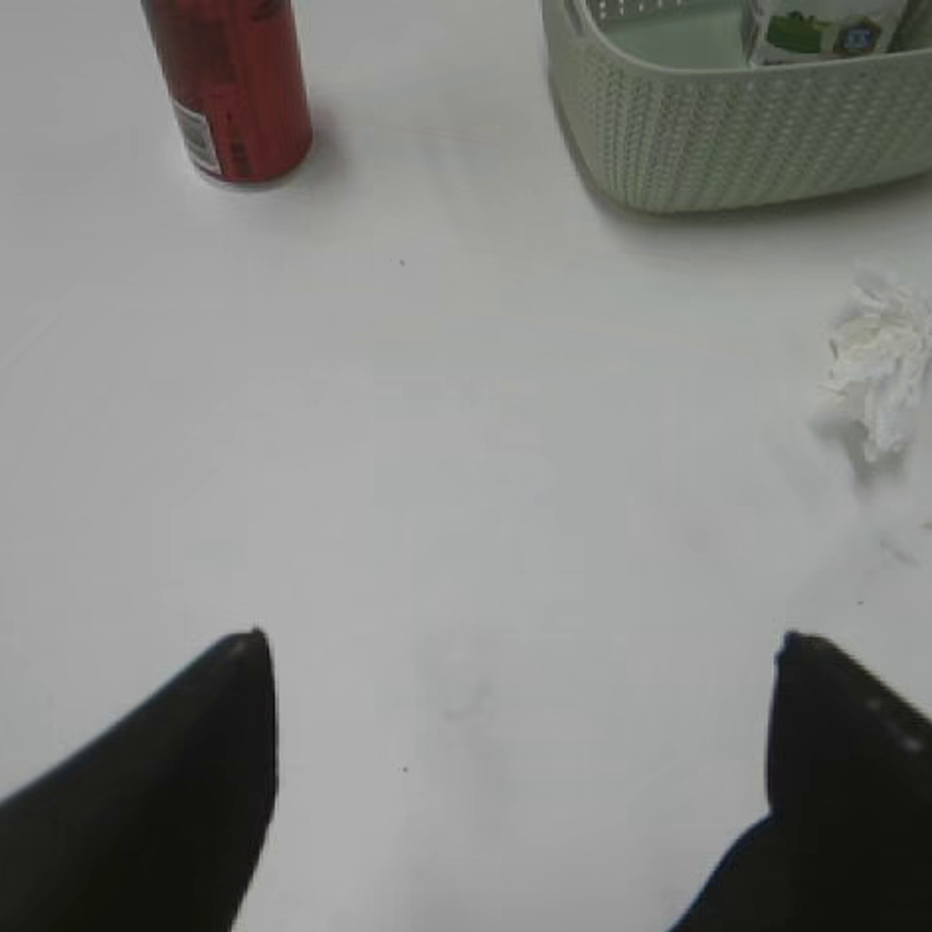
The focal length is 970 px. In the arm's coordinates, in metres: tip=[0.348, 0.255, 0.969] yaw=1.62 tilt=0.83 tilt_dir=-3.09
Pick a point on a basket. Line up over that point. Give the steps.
Basket: at (679, 127)
Spot straight below the gripper: (510, 842)
Error right in the image ≈ 0.063 m
Error up in the image ≈ 0.248 m
Image right, in the arm's axes = (cos(yaw), sin(yaw)) = (cos(1.62), sin(1.62)) = (-0.049, 0.999)
Image up, in the arm's axes = (-sin(yaw), cos(yaw)) = (-0.999, -0.049)
Move = error right · image right + error up · image up = 0.063 · (-0.049, 0.999) + 0.248 · (-0.999, -0.049) = (-0.251, 0.051) m
Goal = tip + move = (0.348, 0.255) + (-0.251, 0.051) = (0.097, 0.306) m
Distance to move = √((-0.251)² + 0.051²) = 0.256 m
Already lined up (within 0.02 m)? 0.256 ≥ 0.02, so no
